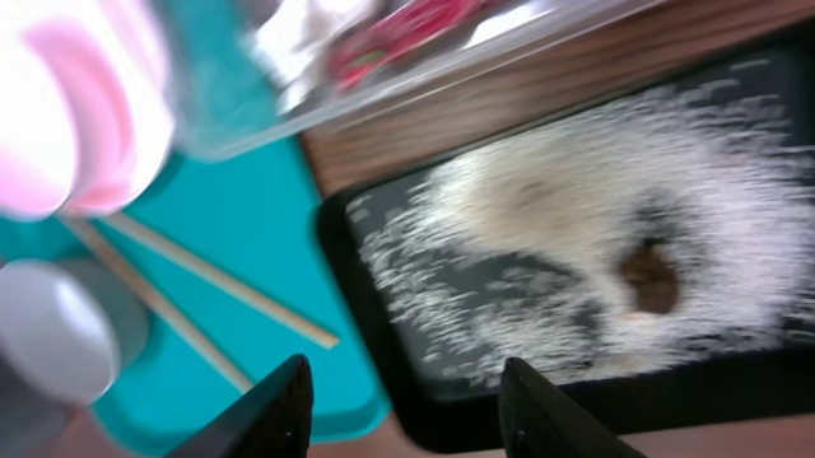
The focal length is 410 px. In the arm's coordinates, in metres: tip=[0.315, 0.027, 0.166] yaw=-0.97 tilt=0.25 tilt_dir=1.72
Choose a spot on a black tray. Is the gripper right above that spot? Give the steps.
Black tray: at (754, 386)
Where the gripper would land: (467, 198)
Error right in the picture ≈ 0.170 m
Error up in the picture ≈ -0.096 m
Picture right, in the arm's axes = (cos(yaw), sin(yaw)) = (cos(-0.97), sin(-0.97)) = (0.565, -0.825)
Picture up, in the arm's axes = (-sin(yaw), cos(yaw)) = (0.825, 0.565)
Move = error right × picture right + error up × picture up = 0.170 × (0.565, -0.825) + (-0.096) × (0.825, 0.565) = (0.017, -0.194) m
New position = tip + move = (0.315, 0.027) + (0.017, -0.194) = (0.332, -0.167) m
Length of the move = √(0.017² + (-0.194)²) = 0.195 m
Lined up (within 0.02 m)? 0.195 ≥ 0.02, so no
